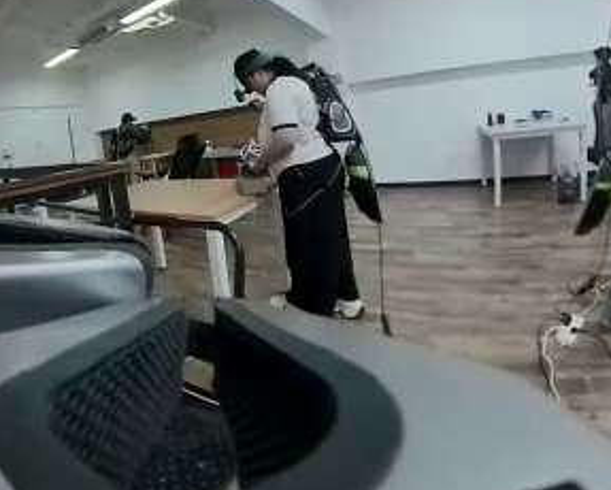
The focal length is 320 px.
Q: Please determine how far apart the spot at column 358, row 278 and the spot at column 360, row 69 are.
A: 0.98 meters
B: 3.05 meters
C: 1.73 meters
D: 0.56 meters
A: B
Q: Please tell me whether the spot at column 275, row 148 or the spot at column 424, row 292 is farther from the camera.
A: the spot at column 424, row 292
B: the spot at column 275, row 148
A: A
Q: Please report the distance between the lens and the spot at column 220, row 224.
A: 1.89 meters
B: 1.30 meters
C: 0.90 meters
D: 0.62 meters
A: C
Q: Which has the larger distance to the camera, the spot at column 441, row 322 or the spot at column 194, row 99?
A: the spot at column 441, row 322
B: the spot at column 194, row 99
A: B
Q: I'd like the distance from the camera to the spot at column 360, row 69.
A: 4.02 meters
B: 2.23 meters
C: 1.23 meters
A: A
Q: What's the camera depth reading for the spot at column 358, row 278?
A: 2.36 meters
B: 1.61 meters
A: A
